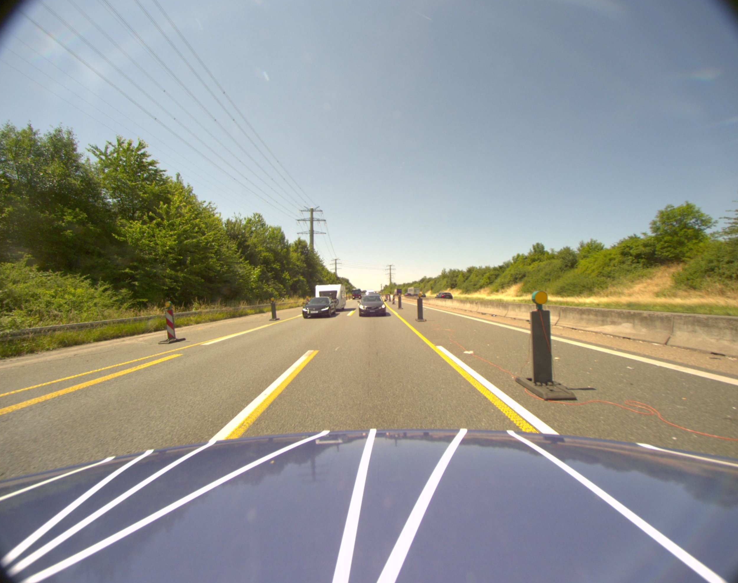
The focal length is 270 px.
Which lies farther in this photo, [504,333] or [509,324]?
[509,324]

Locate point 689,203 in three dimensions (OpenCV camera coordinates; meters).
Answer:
(34.61, -9.41, 28.33)

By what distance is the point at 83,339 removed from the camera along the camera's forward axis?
10.4 meters

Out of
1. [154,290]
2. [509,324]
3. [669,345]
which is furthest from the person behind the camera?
[154,290]

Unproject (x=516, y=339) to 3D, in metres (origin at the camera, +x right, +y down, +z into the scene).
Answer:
(4.86, 1.60, 8.68)

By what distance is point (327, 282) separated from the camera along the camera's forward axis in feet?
261

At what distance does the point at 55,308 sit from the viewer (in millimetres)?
11434

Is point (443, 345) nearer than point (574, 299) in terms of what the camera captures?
Yes

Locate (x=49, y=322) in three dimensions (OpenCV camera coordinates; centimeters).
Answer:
(-1349, 134, 1153)

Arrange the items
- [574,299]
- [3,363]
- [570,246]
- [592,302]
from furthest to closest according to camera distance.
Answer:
[570,246], [574,299], [592,302], [3,363]

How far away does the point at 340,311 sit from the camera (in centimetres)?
2405

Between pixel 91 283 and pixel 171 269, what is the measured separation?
6.16 meters

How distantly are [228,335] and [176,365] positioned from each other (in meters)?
5.41

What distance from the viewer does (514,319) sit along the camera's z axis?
13.6m

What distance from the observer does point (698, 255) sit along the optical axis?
2655cm

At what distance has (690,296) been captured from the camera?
23.5 m

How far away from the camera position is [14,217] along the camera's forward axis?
14.2m

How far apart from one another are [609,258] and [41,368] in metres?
49.6

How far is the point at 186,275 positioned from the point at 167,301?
8.10 feet

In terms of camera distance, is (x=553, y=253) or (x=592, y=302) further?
(x=553, y=253)

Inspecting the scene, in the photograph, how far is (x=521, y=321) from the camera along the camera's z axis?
12960mm

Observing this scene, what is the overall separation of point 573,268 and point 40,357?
186 ft

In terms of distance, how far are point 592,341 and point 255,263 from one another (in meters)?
35.3
